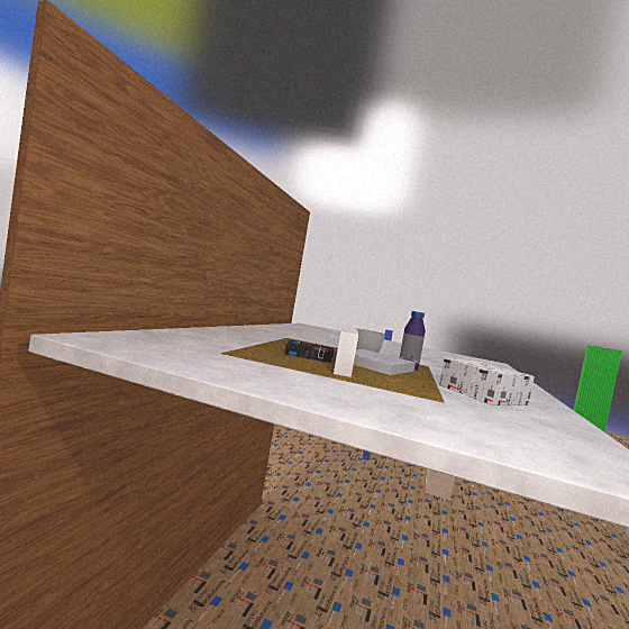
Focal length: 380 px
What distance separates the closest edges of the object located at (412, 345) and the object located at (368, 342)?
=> about 8 centimeters
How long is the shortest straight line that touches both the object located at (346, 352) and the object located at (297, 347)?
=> about 1 centimeter
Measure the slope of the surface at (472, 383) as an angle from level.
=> about 90°
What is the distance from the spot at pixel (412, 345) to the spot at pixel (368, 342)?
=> about 13 centimeters
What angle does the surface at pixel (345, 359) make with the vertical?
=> about 0°
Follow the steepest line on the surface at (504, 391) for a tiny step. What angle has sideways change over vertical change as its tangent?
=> about 0°
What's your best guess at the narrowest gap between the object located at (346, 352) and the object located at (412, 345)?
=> about 16 centimeters
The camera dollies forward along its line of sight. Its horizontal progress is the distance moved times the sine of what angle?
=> about 87°
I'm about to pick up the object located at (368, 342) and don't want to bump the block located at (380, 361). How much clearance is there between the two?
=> about 3 centimeters
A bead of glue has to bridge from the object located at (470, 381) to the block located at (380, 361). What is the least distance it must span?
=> about 8 centimeters
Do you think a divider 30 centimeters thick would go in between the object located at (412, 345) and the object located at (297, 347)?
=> nope
